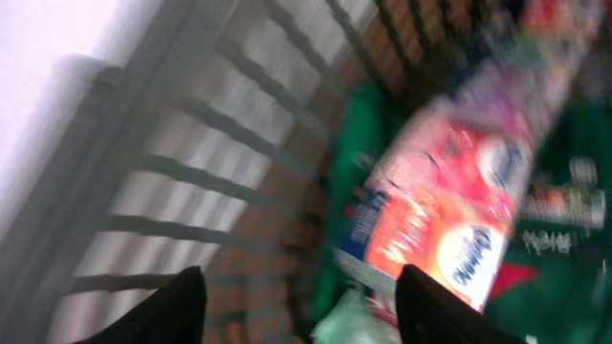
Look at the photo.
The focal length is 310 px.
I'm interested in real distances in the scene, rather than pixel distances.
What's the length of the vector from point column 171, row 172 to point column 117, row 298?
79 millimetres

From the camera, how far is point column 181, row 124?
166 millimetres

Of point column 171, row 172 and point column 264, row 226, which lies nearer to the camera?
Point column 171, row 172

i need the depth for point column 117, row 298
176 millimetres

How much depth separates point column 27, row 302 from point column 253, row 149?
65 millimetres

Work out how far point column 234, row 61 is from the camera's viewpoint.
174 millimetres

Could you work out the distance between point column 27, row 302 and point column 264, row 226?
144 millimetres

